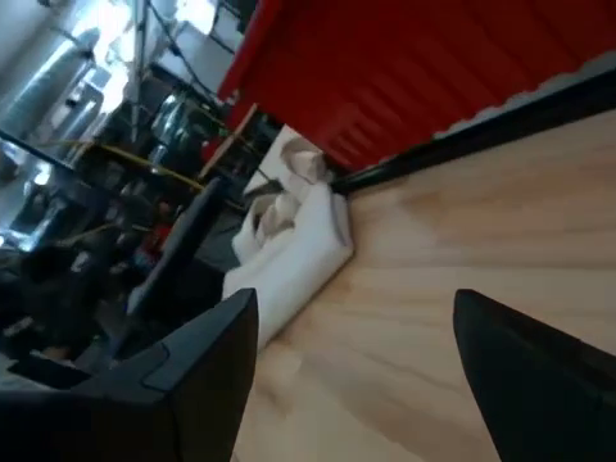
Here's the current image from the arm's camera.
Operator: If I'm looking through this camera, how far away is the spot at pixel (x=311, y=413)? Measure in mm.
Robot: 406 millimeters
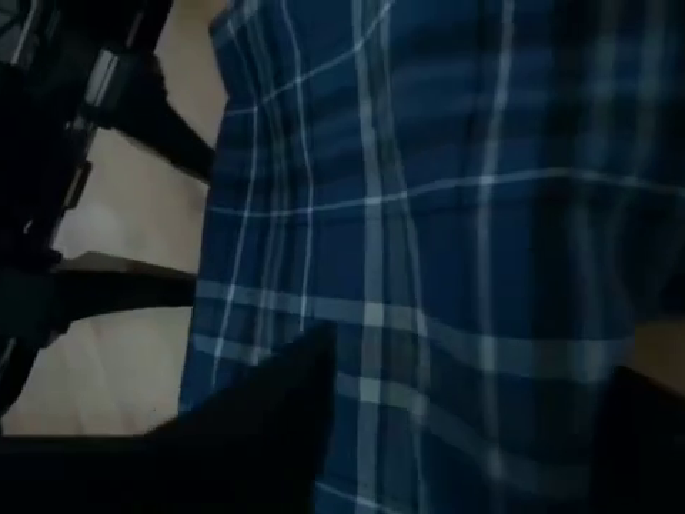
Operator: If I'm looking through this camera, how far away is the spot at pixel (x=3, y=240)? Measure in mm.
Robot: 157 millimeters
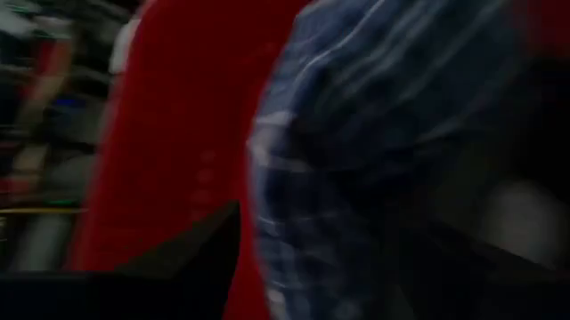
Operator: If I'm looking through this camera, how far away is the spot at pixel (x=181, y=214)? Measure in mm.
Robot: 406 millimeters
